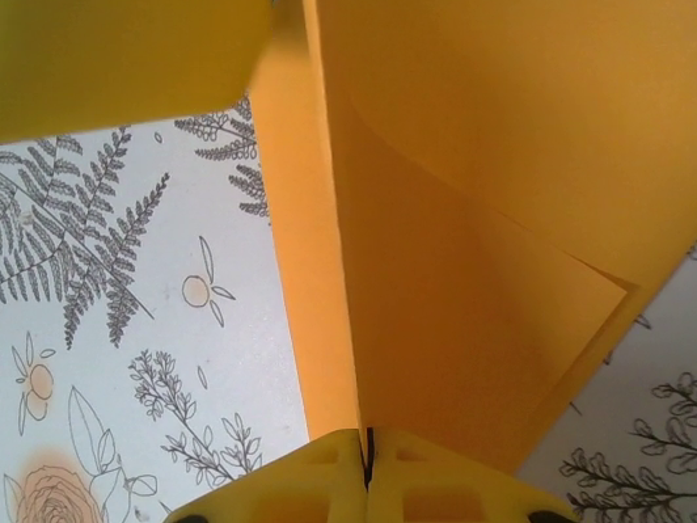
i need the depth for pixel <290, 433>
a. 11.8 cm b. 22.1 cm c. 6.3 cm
a.
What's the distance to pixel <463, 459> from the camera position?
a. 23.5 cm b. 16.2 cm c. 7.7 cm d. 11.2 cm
c.
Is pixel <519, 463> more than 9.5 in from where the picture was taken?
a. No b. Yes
a.
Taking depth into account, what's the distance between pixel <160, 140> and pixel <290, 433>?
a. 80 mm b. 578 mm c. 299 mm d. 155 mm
a.
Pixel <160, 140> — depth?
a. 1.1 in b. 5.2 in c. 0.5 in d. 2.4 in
b.
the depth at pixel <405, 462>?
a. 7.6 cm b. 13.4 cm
a.
